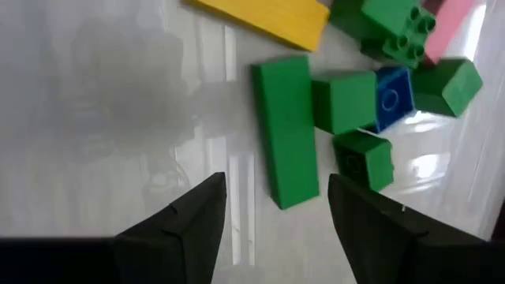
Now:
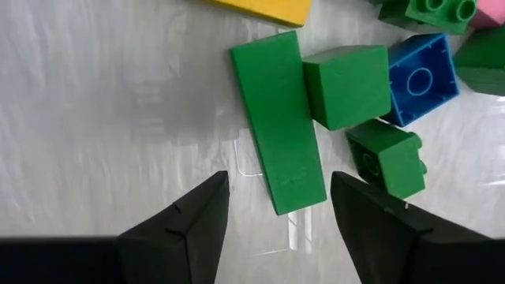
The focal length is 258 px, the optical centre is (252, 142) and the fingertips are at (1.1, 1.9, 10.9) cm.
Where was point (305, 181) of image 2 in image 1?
[304, 179]
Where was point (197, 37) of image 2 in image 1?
[225, 53]
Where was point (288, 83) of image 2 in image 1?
[300, 96]
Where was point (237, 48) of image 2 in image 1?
[262, 64]
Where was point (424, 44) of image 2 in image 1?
[393, 73]
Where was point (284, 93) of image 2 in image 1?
[296, 104]
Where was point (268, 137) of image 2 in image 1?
[280, 139]
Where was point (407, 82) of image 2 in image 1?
[382, 100]
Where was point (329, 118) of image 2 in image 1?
[335, 124]
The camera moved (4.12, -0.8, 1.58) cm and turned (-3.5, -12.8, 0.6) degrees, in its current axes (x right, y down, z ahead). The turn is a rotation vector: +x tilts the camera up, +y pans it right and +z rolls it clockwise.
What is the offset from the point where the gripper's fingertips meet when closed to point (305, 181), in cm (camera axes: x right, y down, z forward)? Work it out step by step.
Match in image 1: (304, 179)
Lens distortion: small
Corrected for the turn = (304, 179) rotated by (3.5, 12.8, -0.6) degrees = (368, 164)
Shift in x = 368 − 305 = 63 px
Pixels from centre = 368 − 252 = 116 px
Depth = (focal length × move right − pixels from centre × move ahead) / shift = (258 × 4.12 − 116 × 1.58) / 63 = (1062.96 − 183.28) / 63 = 879.68 / 63 = 14.0 cm
Right of the camera = (x − centre x) × depth / focal length = (305 − 252) × 14.0 / 258 = 2.9 cm
Down from the camera = (y − centre y) × depth / focal length = (181 − 142) × 14.0 / 258 = 2.1 cm
Offset = (right, down, depth) − fingertips = (2.9, 2.1, 14.0) − (1.1, 1.9, 10.9) = (1.8, 0.2, 3.1) cm
Between the fingers? no
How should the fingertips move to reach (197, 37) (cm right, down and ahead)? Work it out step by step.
Match in image 1: (225, 53)
Lens distortion: small
Corrected for the turn = (225, 53) rotated by (3.5, 12.8, -0.6) degrees = (282, 35)
Shift in x = 282 − 197 = 85 px
Pixels from centre = 282 − 252 = 30 px
Depth = (focal length × move right − pixels from centre × move ahead) / shift = (258 × 4.12 − 30 × 1.58) / 85 = (1062.96 − 47.4) / 85 = 1015.56 / 85 = 11.9 cm
Right of the camera = (x − centre x) × depth / focal length = (197 − 252) × 11.9 / 258 = -2.5 cm
Down from the camera = (y − centre y) × depth / focal length = (37 − 142) × 11.9 / 258 = -4.8 cm
Offset = (right, down, depth) − fingertips = (-2.5, -4.8, 11.9) − (1.1, 1.9, 10.9) = (-3.6, -6.7, 1.0) cm
Between the fingers? no
